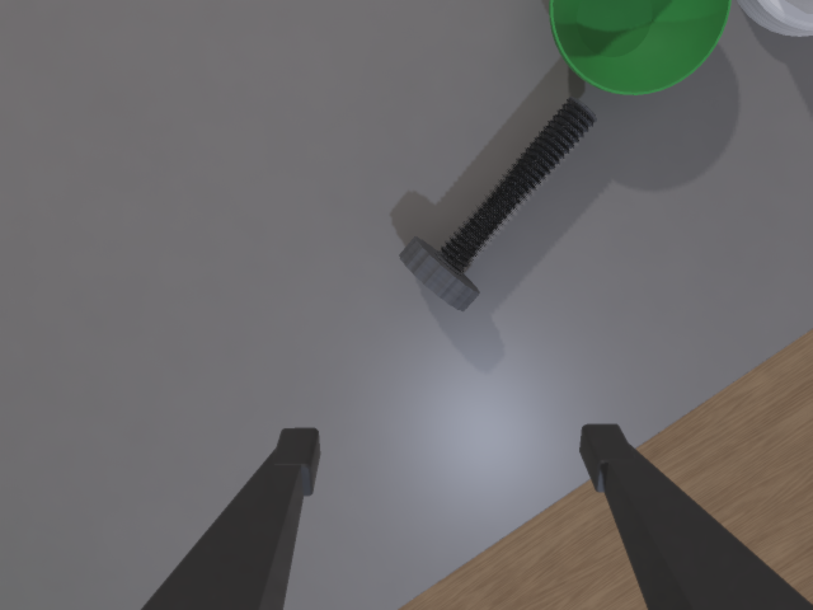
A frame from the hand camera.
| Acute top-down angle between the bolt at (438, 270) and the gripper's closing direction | 49° |
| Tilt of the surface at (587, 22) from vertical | 90° |
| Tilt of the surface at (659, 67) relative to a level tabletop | 60° |
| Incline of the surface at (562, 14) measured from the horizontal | 55° |
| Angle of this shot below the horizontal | 76° |
